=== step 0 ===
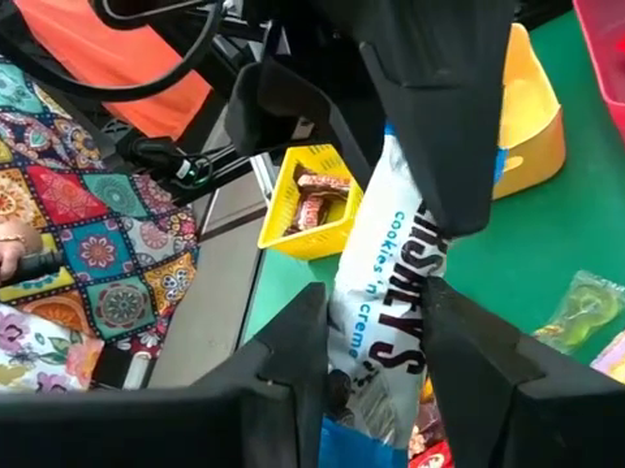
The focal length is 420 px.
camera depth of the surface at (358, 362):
9.6 centimetres
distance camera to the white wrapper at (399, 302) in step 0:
9.7 centimetres
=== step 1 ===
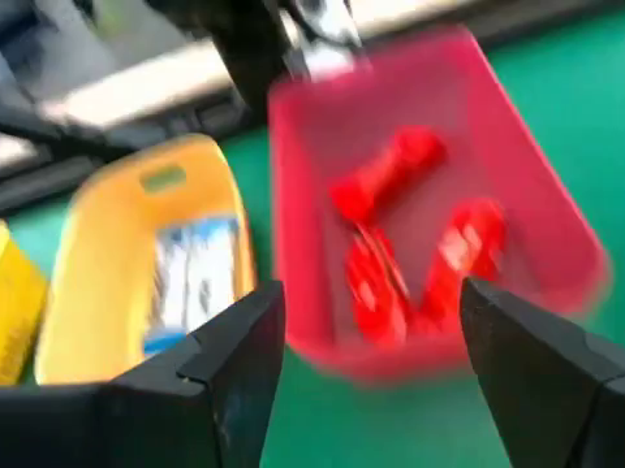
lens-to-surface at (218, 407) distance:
6.2 centimetres
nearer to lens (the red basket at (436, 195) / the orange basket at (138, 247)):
the red basket
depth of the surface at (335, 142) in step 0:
13.6 centimetres
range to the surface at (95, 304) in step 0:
227.2 centimetres
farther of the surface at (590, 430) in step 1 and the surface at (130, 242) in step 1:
the surface at (130, 242) in step 1
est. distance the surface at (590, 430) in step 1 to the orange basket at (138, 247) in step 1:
30.2 centimetres
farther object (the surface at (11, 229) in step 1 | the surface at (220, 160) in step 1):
the surface at (11, 229) in step 1
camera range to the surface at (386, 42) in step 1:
36.0 centimetres
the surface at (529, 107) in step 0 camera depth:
36.7 centimetres
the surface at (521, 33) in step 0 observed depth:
35.6 centimetres
